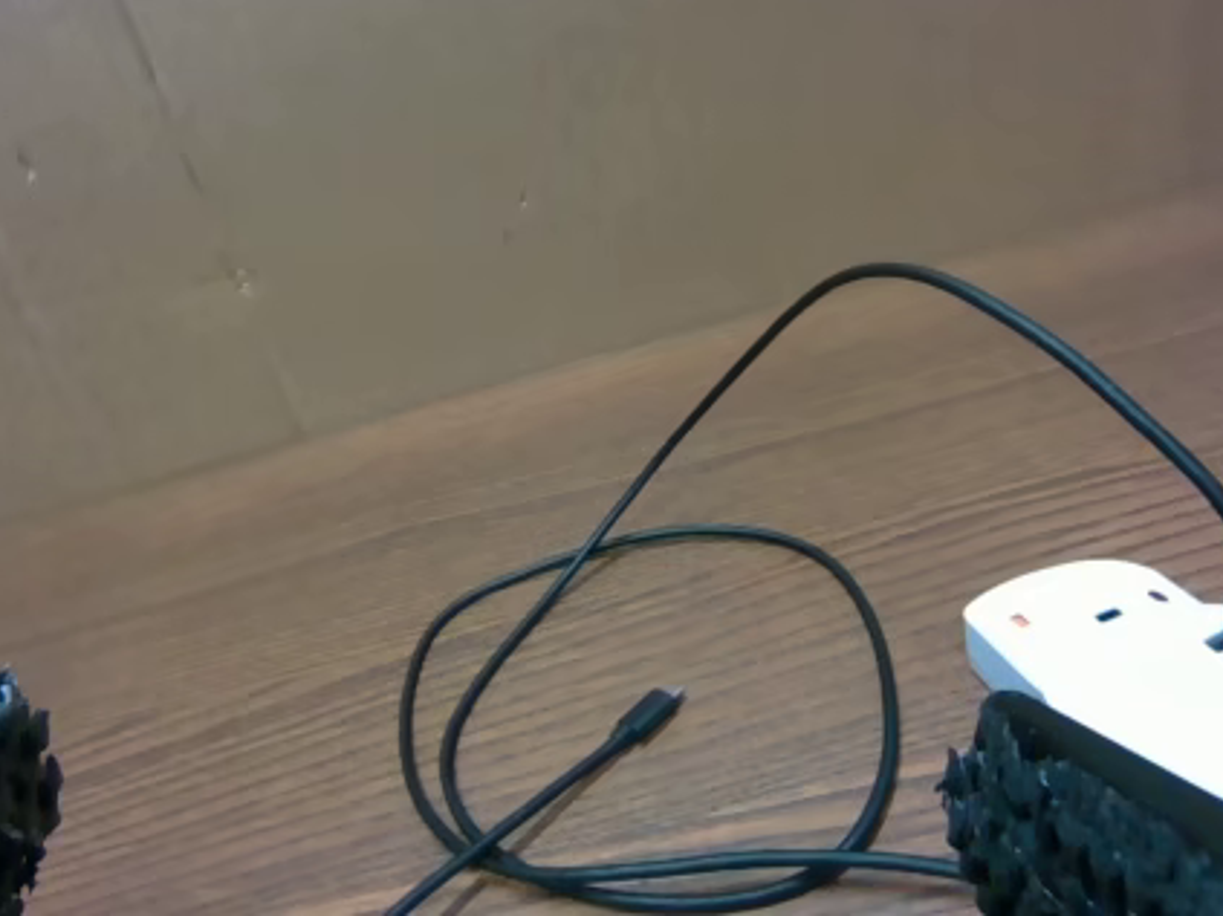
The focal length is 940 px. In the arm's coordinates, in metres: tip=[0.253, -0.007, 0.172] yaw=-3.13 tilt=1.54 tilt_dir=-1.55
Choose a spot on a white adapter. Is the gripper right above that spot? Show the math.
White adapter: pixel (1088, 637)
Where the gripper would land: below the picture
Gap right in the picture ≈ 0.133 m
Gap up in the picture ≈ 0.154 m
Picture right, in the arm's axes = (cos(yaw), sin(yaw)) = (cos(-3.13), sin(-3.13)) = (-1.000, -0.012)
Picture up, in the arm's axes = (-sin(yaw), cos(yaw)) = (0.012, -1.000)
Move = gap right * picture right + gap up * picture up = 0.133 * (-1.000, -0.012) + 0.154 * (0.012, -1.000) = (-0.131, -0.156) m
New position = tip + move = (0.253, -0.007) + (-0.131, -0.156) = (0.122, -0.163) m
Length of the move = sqrt((-0.131)^2 + (-0.156)^2) = 0.204 m
Lined up (within 0.02 m)? 0.204 >= 0.02, so no
